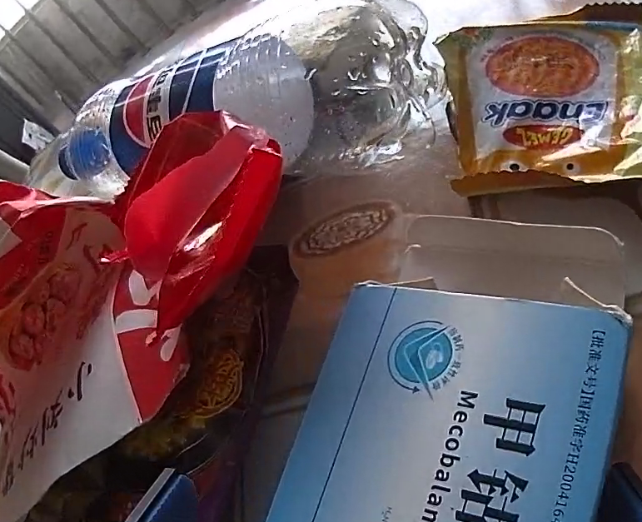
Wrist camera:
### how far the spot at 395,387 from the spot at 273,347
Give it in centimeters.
7.4 cm

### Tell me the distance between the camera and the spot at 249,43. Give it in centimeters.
19.6 cm

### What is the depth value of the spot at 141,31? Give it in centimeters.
213.1 cm

